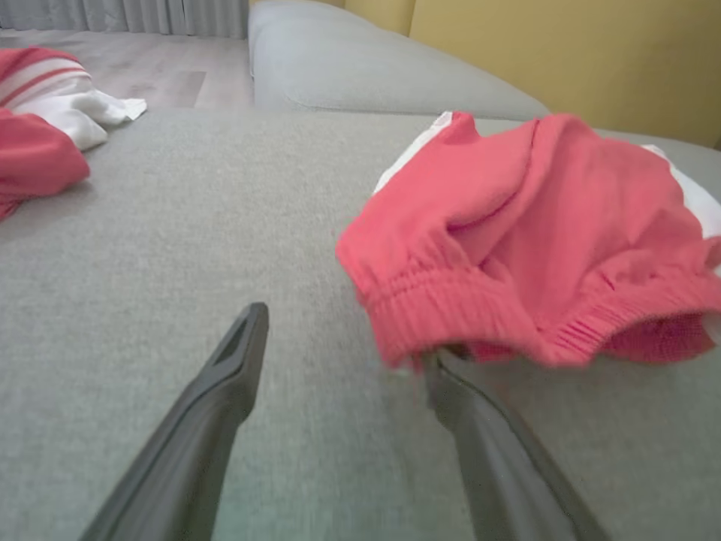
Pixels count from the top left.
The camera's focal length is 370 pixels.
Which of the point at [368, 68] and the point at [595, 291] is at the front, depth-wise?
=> the point at [595, 291]
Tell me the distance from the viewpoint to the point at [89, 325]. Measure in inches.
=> around 5.7 inches
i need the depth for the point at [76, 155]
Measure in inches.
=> around 8.1 inches
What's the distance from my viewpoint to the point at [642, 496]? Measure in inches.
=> around 5.5 inches
